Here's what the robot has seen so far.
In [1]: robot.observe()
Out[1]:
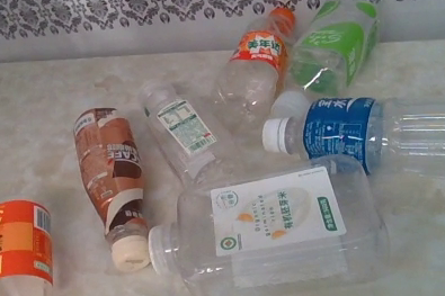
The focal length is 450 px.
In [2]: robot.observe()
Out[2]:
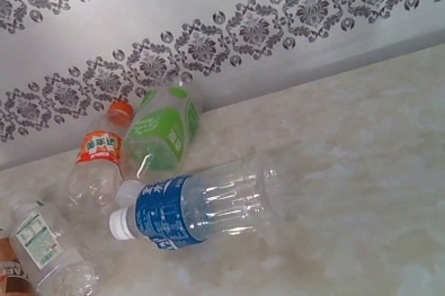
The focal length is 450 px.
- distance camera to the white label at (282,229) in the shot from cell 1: 0.302m
